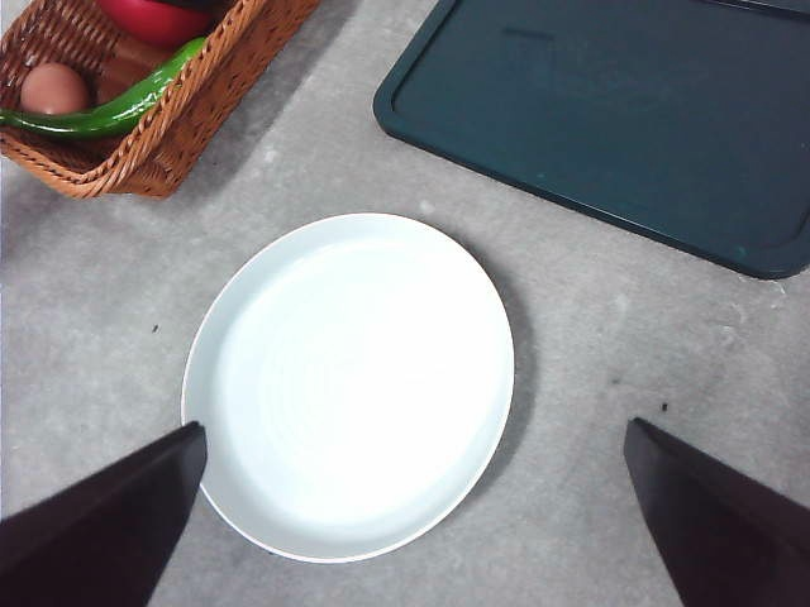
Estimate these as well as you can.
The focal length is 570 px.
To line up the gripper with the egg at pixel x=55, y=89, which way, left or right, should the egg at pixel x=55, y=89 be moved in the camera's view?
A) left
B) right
B)

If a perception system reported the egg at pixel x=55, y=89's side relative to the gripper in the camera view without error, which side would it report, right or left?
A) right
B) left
B)

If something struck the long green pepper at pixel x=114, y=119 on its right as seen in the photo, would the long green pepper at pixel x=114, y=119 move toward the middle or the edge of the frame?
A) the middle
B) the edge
B)

